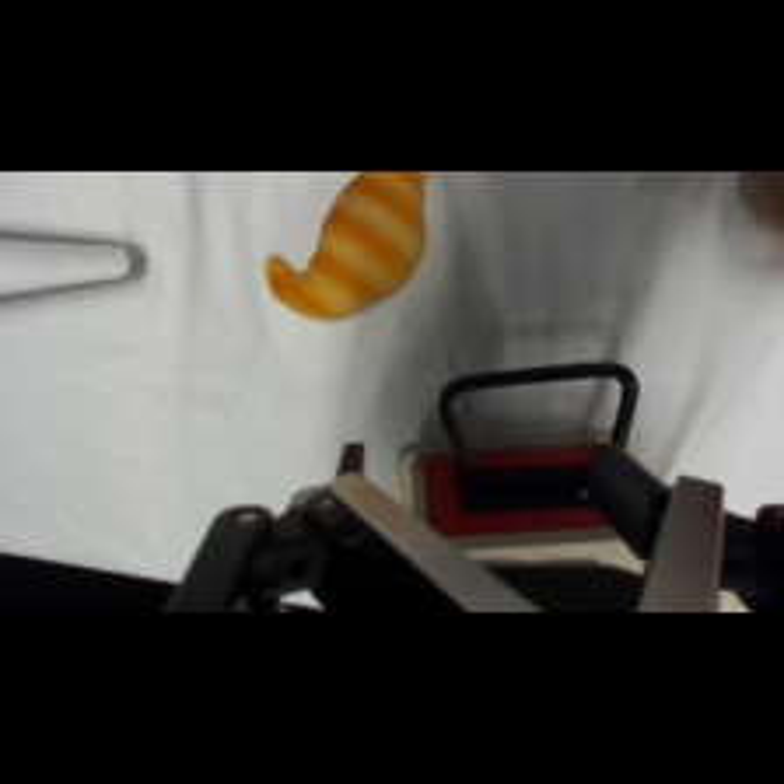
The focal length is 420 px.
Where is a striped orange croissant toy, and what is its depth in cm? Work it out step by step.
Pixel: (355, 246)
Endpoints: (330, 215), (397, 286)
Span in the image = √((397 − 330)² + (286 − 215)²) = 98 px
Physical span ≈ 5.1 cm
Distance from the camera = focal length × physical span / span in the image = 420 × 5.1 / 98 = 21.9 cm
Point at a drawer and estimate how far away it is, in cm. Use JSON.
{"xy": [519, 488], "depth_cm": 23.7}
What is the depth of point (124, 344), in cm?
26.9
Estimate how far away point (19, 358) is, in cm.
27.5
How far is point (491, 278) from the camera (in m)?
0.248
